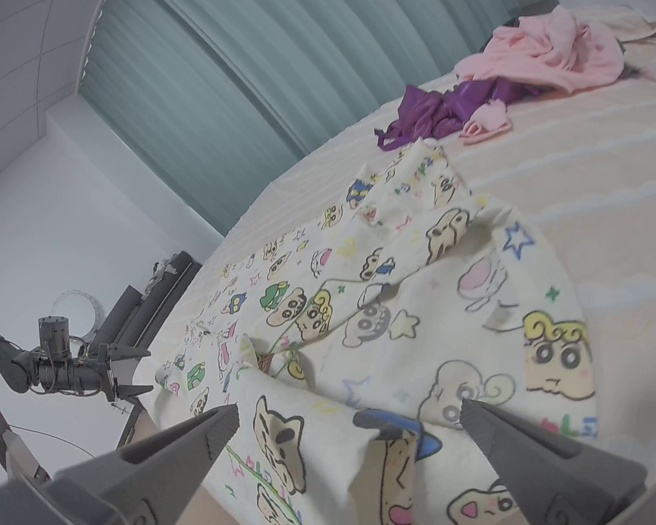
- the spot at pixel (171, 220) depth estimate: 226.3 cm
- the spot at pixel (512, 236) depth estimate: 12.7 cm
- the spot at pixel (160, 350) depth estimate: 61.0 cm
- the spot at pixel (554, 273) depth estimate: 9.6 cm
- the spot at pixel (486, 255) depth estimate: 13.9 cm
